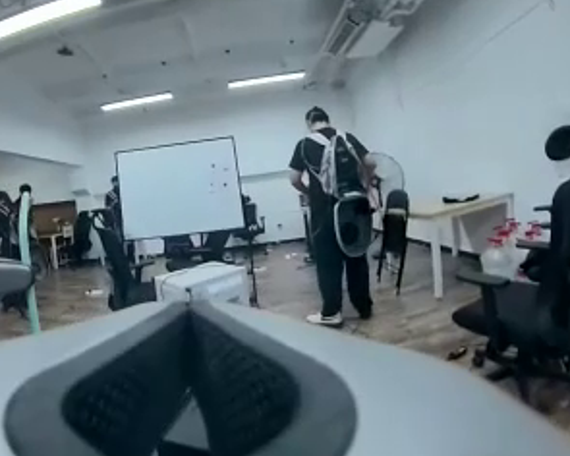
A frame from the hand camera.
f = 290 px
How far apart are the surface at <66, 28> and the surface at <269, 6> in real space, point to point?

approximately 9 feet

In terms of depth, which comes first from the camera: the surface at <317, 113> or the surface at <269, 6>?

the surface at <317, 113>

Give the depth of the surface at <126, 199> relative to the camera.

approximately 8 feet

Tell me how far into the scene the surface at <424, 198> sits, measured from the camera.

approximately 14 feet

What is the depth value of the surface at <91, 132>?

approximately 15 feet

